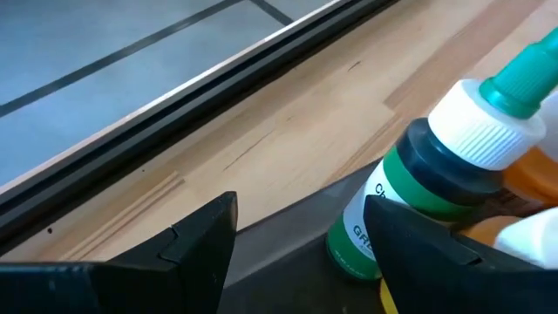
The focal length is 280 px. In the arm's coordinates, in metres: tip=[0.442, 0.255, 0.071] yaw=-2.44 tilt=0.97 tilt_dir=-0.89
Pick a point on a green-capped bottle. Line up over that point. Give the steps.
Green-capped bottle: at (354, 228)
Going straight down, the gripper lands at: (295, 252)
Error right in the picture: about 0.023 m
Error up in the picture: about 0.000 m
Picture right, in the arm's axes = (cos(yaw), sin(yaw)) = (cos(-2.44), sin(-2.44)) = (-0.764, -0.645)
Picture up, in the arm's axes = (-sin(yaw), cos(yaw)) = (0.645, -0.764)
Move = error right * picture right + error up * picture up = 0.023 * (-0.764, -0.645) + 0.000 * (0.645, -0.764) = (-0.018, -0.015) m
Target = tip + move = (0.442, 0.255) + (-0.018, -0.015) = (0.424, 0.240) m
Length of the move = sqrt((-0.018)^2 + (-0.015)^2) = 0.023 m
Lined up before the move (within 0.02 m)? 0.023 >= 0.02, so no
